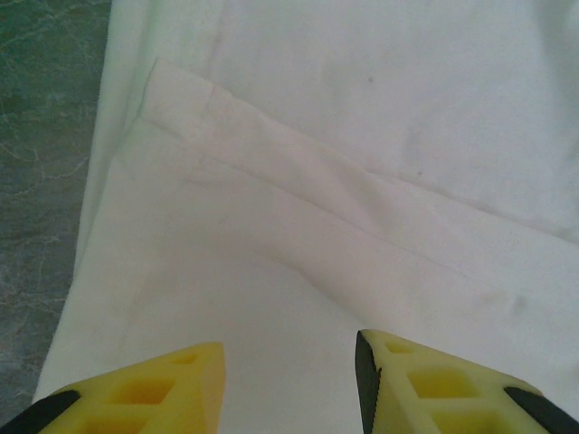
Distance from the point at (350,351) to the stitched hem at (298,181) in millimetres?
=> 67 mm
What distance is the stitched hem at (298,181) from the camera at in millimetres?
=> 125 mm
How far is the point at (71,187) from where the picture was taken in millimetres?
=> 117 mm
camera to the point at (293,321) distance pls
Measure in millimetres.
=> 131 mm
From where this photo was taken, how far away is the point at (334,315) in millimetres?
=> 132 mm
